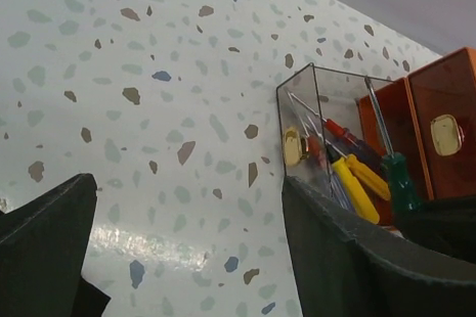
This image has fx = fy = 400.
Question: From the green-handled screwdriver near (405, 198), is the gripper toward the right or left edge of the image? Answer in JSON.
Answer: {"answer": "left"}

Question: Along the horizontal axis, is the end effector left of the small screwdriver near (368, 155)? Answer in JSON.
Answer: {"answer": true}

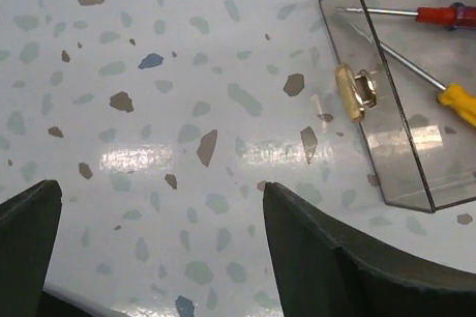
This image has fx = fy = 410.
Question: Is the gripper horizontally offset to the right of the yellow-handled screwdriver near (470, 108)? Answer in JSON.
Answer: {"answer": false}

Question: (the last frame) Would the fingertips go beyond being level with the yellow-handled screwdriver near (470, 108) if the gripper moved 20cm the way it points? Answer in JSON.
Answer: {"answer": true}

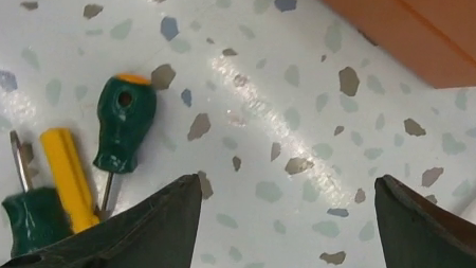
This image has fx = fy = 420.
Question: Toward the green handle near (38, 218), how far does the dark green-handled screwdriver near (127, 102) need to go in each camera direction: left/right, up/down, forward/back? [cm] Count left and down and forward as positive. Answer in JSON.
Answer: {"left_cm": 5.1, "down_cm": 6.9, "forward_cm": -0.5}

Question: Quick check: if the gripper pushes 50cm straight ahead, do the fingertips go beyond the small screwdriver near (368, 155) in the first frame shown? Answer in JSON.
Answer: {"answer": true}

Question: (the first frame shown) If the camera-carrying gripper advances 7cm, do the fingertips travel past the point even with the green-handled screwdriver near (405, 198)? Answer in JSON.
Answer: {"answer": false}

